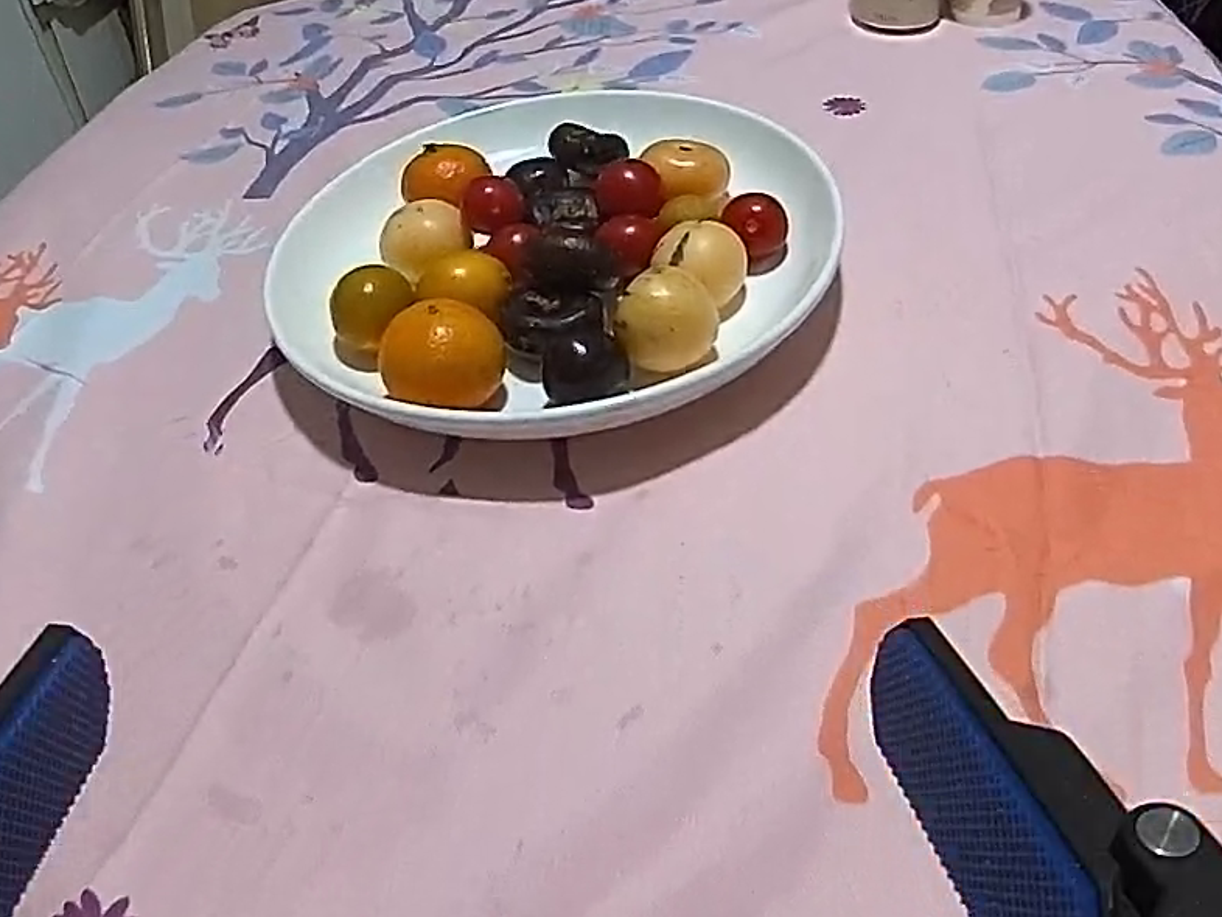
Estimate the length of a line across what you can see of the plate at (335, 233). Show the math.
Physical size ≈ 25.0 cm
Opposite edges: (265, 310), (842, 223)
Size in the image = √((842 - 265)² + (310 - 223)²) = 584 px
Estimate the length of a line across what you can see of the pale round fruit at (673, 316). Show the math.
Physical size ≈ 3.8 cm
Opposite edges: (623, 347), (709, 294)
Size in the image = √((709 - 623)² + (347 - 294)²) = 101 px
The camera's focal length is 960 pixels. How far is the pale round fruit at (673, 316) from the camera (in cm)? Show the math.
Depth = focal length × physical size / size in the image = 960 × 3.8 / 101 = 36.1 cm
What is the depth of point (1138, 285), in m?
0.351
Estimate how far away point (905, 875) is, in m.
0.204
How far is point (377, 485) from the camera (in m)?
0.361
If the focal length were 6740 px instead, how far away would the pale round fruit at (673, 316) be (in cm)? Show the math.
Depth = focal length × physical size / size in the image = 6740 × 3.8 / 101 = 253.6 cm
